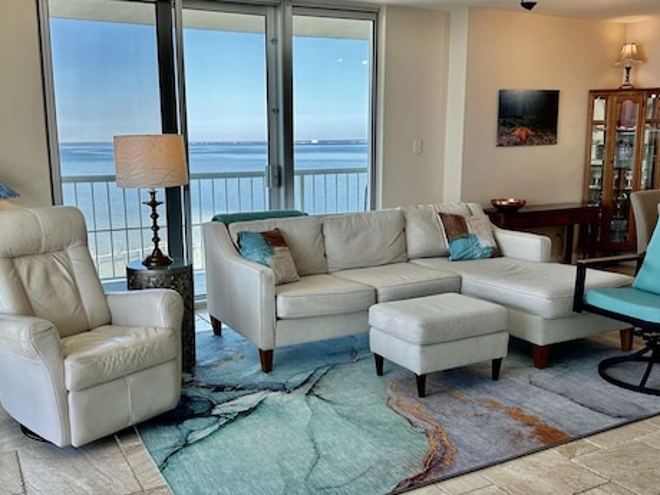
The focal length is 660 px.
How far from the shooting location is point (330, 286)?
4.10 meters

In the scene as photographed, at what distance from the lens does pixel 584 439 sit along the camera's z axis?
305 centimetres

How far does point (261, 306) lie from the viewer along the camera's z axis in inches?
151

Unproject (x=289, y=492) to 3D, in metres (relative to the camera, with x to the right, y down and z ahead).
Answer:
(-0.16, 0.97, 2.57)

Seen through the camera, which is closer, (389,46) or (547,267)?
(547,267)

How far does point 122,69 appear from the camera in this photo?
199 inches

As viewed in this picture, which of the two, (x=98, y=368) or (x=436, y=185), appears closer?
(x=98, y=368)

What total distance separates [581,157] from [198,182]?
408 centimetres

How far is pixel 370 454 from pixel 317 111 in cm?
370

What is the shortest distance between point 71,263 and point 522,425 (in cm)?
243

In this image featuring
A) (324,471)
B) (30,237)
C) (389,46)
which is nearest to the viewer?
(324,471)

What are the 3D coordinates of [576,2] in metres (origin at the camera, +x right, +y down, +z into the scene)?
(2.13, -2.13, 5.90)

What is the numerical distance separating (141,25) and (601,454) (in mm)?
4287

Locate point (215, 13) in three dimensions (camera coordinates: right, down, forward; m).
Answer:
(-0.93, -1.90, 5.39)

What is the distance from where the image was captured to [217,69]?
5.46 meters

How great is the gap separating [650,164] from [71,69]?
5511 mm

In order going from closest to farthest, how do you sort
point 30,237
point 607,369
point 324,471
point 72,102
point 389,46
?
point 324,471, point 30,237, point 607,369, point 72,102, point 389,46

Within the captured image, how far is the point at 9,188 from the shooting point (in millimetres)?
4415

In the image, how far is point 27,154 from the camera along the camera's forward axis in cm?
460

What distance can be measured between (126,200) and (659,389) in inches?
161

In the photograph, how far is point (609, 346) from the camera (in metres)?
4.41

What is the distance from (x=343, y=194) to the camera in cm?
644

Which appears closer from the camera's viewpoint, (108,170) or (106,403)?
(106,403)
